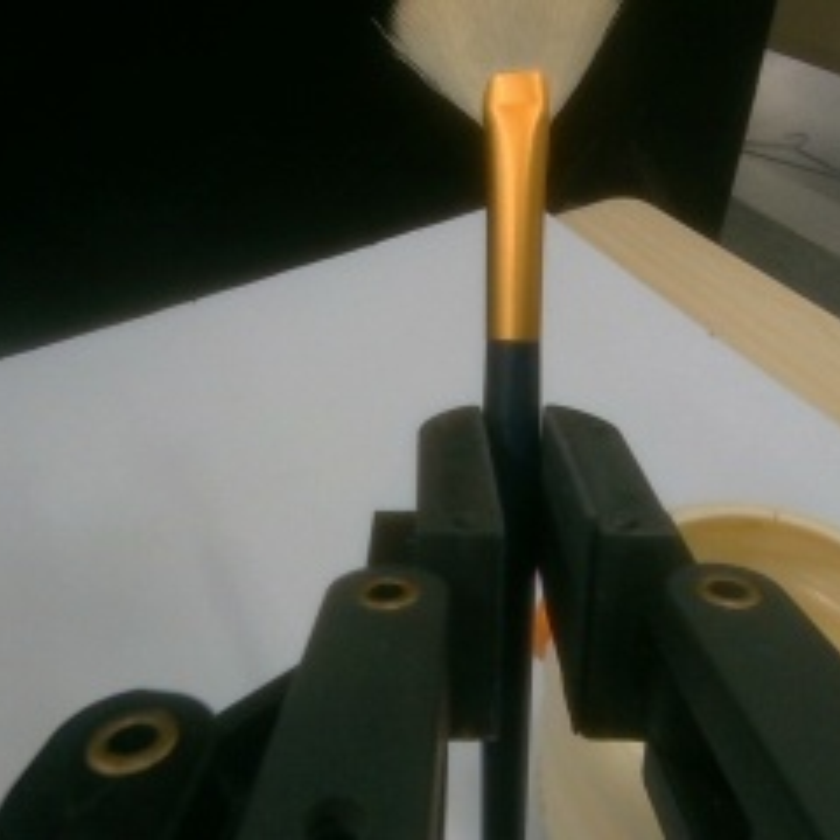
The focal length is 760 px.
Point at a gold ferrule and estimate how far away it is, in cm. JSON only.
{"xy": [516, 110], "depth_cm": 8.5}
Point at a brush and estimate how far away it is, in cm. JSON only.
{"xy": [495, 50], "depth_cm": 8.7}
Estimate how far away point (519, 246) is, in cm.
8.7
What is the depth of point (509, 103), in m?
0.085
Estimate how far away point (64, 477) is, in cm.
37.4
